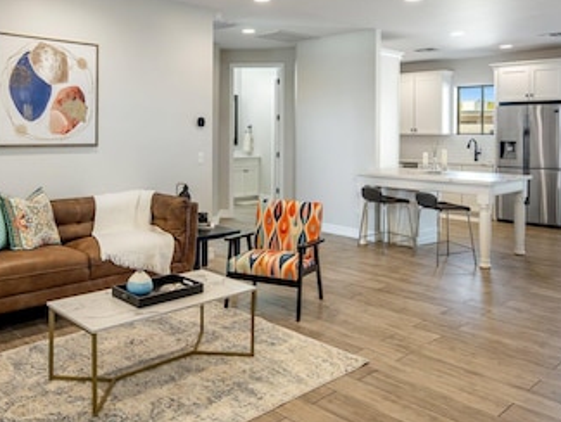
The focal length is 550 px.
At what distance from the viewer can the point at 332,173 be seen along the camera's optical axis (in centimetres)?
766

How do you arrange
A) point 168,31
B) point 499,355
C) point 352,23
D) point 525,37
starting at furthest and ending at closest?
1. point 525,37
2. point 352,23
3. point 168,31
4. point 499,355

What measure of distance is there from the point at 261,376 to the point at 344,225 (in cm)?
459

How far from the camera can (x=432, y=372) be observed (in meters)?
3.35

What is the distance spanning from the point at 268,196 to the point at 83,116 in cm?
587

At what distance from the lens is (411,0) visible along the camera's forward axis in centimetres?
564

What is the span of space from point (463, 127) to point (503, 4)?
425 cm

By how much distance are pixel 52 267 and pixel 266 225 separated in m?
1.78

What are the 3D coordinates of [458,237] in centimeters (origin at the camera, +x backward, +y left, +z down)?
(-791, -242, 36)

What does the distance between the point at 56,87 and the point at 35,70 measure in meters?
0.22

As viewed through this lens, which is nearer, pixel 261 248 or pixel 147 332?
pixel 147 332

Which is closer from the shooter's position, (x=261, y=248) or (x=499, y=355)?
(x=499, y=355)

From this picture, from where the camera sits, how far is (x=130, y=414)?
269 cm

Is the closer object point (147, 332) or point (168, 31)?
point (147, 332)

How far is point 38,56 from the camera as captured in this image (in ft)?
14.6

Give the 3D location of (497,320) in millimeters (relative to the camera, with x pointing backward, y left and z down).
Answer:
(-4336, -1602, 812)

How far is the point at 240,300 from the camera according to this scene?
4.75 m

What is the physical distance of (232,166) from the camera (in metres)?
8.72

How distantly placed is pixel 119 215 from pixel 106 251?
2.37 ft

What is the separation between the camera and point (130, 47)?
513 centimetres

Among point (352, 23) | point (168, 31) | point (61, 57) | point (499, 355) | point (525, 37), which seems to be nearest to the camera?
point (499, 355)

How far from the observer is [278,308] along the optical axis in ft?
14.6

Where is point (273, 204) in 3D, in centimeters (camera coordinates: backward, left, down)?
(-476, 8, -6)
